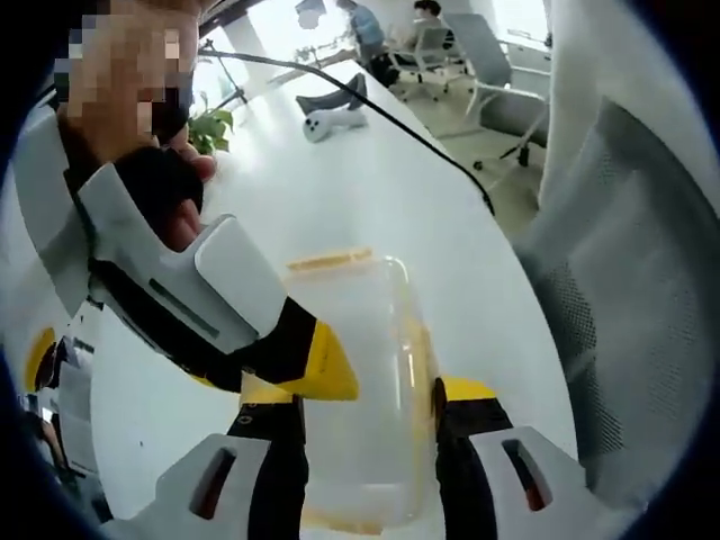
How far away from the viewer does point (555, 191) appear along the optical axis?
6.06 inches

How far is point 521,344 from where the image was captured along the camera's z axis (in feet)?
0.528

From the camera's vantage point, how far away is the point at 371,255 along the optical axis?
24.6cm

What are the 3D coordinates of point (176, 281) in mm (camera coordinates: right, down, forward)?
(-45, 3, 43)

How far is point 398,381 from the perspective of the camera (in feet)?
0.577

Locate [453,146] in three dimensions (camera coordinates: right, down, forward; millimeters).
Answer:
(613, -861, 1429)

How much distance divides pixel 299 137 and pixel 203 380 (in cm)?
52.0

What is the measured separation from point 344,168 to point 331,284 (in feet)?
0.662

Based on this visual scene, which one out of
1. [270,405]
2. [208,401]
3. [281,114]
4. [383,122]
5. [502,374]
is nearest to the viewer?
[270,405]

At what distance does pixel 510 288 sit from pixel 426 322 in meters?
0.084

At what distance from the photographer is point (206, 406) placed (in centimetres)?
20.0

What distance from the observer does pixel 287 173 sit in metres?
0.390

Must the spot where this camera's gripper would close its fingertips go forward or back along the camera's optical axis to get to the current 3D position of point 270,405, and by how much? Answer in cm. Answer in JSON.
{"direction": "back", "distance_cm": 4.8}

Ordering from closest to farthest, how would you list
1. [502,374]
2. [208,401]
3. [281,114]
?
1. [502,374]
2. [208,401]
3. [281,114]

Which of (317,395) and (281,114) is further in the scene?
(281,114)

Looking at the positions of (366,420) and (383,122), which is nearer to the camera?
(366,420)

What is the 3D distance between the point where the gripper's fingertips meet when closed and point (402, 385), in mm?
71

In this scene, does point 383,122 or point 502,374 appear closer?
point 502,374

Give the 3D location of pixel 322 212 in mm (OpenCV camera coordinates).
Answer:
(-58, -77, 305)

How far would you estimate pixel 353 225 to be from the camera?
10.86 inches

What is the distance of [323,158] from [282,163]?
9.9 centimetres

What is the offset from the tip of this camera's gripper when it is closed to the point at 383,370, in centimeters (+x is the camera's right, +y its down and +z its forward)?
(1.6, 3.2, 6.0)

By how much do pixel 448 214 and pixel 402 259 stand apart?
0.251ft

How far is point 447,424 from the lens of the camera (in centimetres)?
6.6

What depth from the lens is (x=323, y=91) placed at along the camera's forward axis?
687mm

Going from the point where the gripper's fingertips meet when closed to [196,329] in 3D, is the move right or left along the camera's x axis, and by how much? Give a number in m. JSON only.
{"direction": "left", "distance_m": 0.046}

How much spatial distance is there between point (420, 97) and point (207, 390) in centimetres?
281.2
